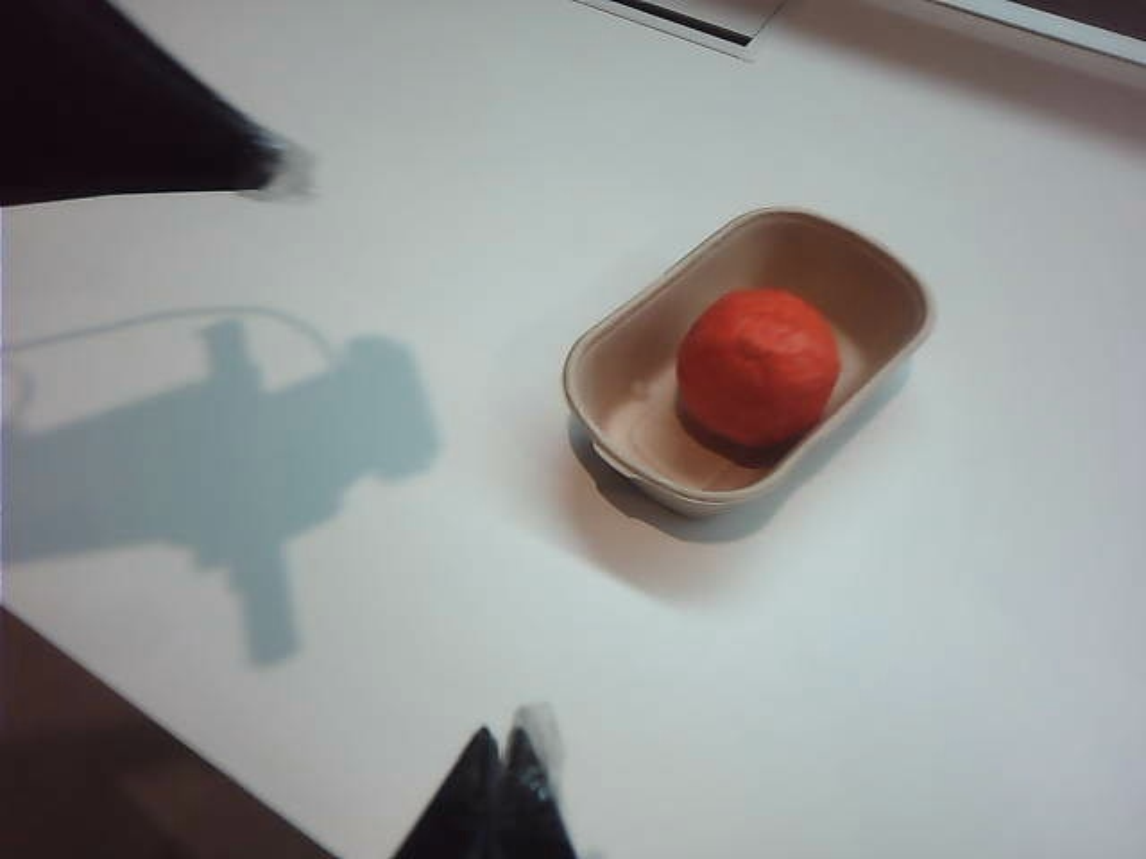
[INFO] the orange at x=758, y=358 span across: 2.7 inches
